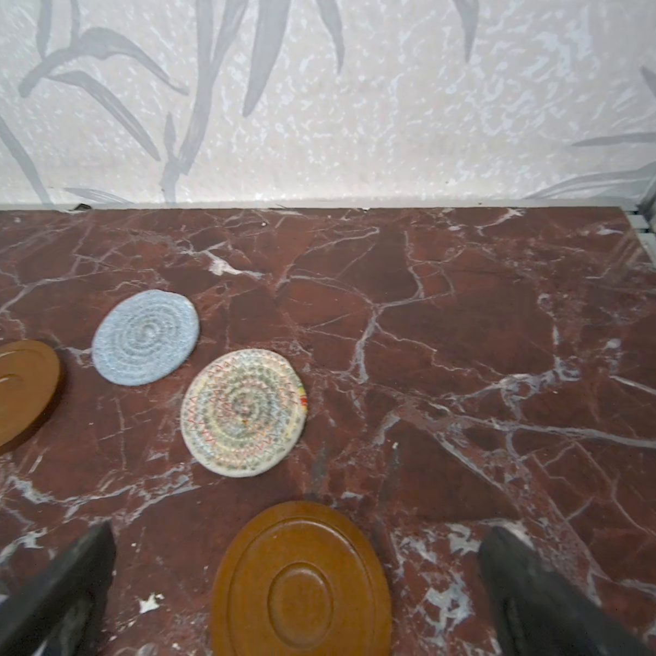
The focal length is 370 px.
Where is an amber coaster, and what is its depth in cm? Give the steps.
Pixel: (299, 584)
Opposite edges: (216, 578), (384, 577)
Size in the image = √((384 − 216)² + (578 − 577)²) = 168 px
True size ≈ 10.5 cm
Depth = focal length × true size / size in the image = 370 × 10.5 / 168 = 23.1 cm
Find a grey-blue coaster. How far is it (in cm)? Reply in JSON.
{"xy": [146, 335], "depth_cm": 36.5}
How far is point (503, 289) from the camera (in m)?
0.356
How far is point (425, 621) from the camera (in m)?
0.220
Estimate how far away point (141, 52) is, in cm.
40.3
